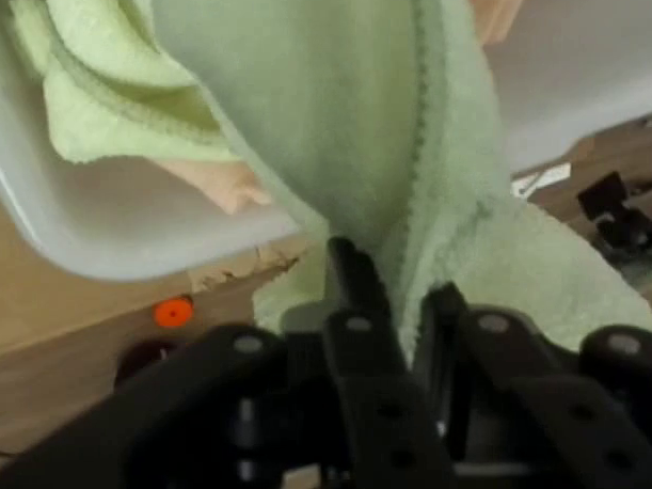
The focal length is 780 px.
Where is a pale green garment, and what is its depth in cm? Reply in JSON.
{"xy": [309, 8], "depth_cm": 17.4}
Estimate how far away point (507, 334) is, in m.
0.13
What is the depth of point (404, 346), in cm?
15.2
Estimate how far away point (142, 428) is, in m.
0.10
